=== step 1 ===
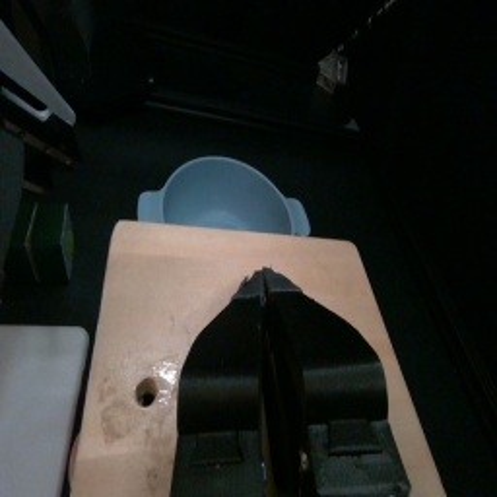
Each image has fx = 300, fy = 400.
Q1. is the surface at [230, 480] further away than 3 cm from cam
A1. Yes

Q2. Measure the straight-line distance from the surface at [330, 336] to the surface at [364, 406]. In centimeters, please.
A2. About 1.7 cm apart.

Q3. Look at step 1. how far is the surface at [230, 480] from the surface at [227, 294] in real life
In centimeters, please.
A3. They're about 8.6 cm apart.

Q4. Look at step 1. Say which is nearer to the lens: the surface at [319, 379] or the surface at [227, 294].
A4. The surface at [319, 379], I think.

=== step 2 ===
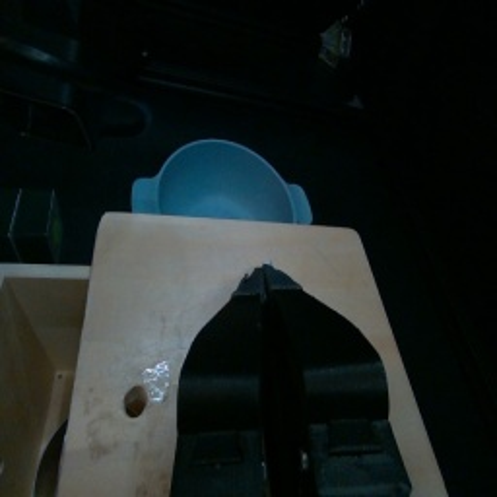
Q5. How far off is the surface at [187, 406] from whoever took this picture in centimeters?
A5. I'd say 7.1 cm.

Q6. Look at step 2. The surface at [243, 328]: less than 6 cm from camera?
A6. No

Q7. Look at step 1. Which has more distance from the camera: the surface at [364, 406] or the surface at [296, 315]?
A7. The surface at [296, 315] sits farther back.

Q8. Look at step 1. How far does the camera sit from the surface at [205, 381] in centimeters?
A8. The surface at [205, 381] sits about 7.3 cm away.

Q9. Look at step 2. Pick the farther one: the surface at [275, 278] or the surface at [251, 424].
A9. The surface at [275, 278] is the farther one.

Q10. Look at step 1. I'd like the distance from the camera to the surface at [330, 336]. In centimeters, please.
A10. It's about 8.5 cm away.

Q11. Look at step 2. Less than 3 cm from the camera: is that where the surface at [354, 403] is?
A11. No

